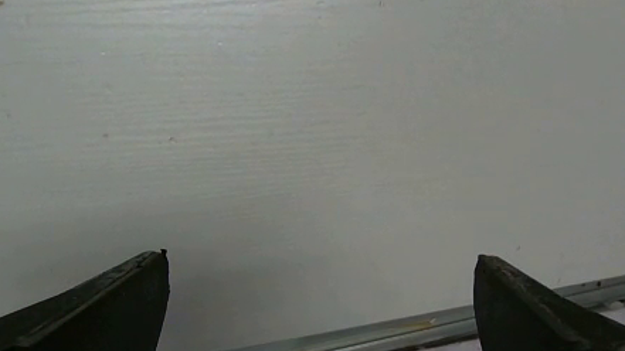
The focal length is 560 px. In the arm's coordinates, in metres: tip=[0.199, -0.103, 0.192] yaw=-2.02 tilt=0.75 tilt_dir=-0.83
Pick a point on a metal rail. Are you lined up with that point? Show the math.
Metal rail: at (434, 334)
Going straight down, the gripper lands at: (227, 174)
Offset right in the image ≈ 0.138 m
Offset up in the image ≈ -0.119 m
Image right, in the arm's axes = (cos(yaw), sin(yaw)) = (cos(-2.02), sin(-2.02)) = (-0.434, -0.901)
Image up, in the arm's axes = (-sin(yaw), cos(yaw)) = (0.901, -0.434)
Move = offset right · image right + offset up · image up = 0.138 · (-0.434, -0.901) + (-0.119) · (0.901, -0.434) = (-0.167, -0.073) m
Goal = tip + move = (0.199, -0.103) + (-0.167, -0.073) = (0.032, -0.176) m
Length of the move = √((-0.167)² + (-0.073)²) = 0.182 m
Lined up (within 0.02 m)? 0.182 ≥ 0.02, so no
